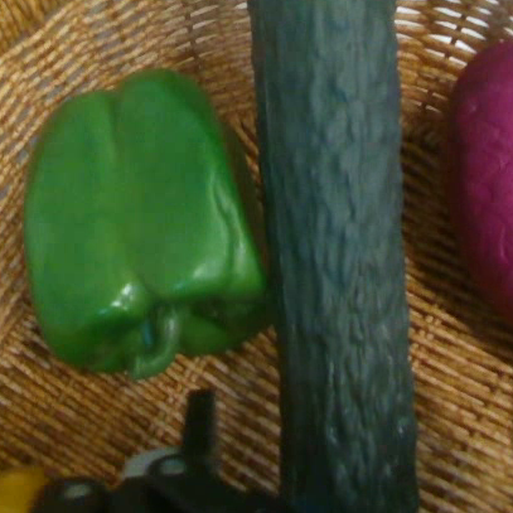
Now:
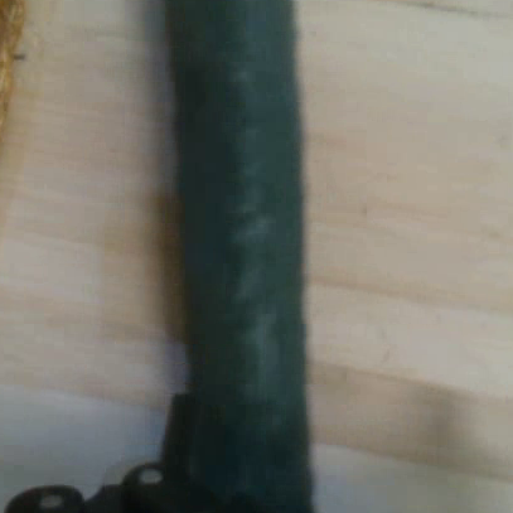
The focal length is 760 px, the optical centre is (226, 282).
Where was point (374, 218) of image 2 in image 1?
out of view
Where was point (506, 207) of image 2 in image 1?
out of view
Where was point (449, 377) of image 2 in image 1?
out of view
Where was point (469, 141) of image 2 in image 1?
out of view
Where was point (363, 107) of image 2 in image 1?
out of view
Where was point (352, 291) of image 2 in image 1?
out of view
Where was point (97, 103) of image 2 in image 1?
out of view
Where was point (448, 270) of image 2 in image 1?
out of view
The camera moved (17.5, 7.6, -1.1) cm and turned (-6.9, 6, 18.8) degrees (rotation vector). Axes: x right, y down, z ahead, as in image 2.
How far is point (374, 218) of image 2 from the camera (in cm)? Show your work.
In image 1: out of view, so can't triangulate
Estimated depth ≈ 24.7 cm
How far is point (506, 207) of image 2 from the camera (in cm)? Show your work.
In image 1: out of view, so can't triangulate
Estimated depth ≈ 24.3 cm
